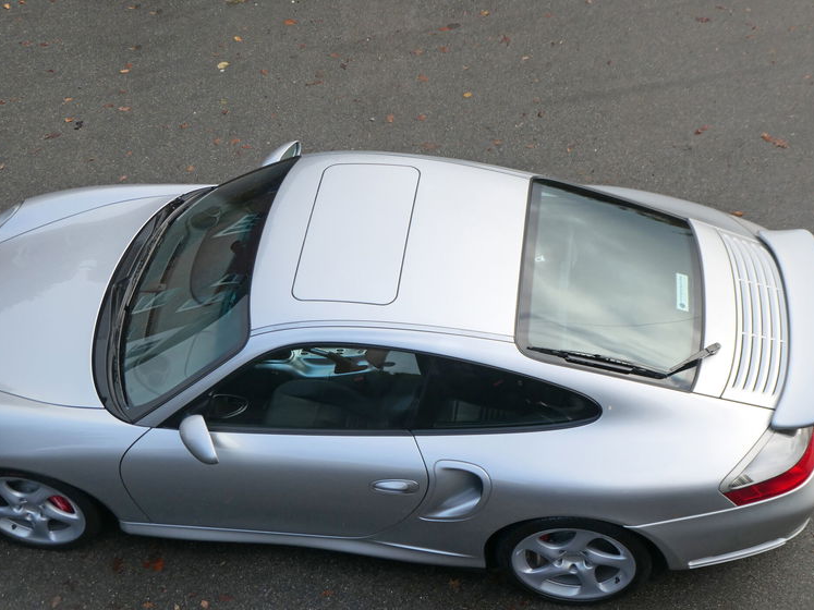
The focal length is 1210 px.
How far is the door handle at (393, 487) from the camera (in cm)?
471.3
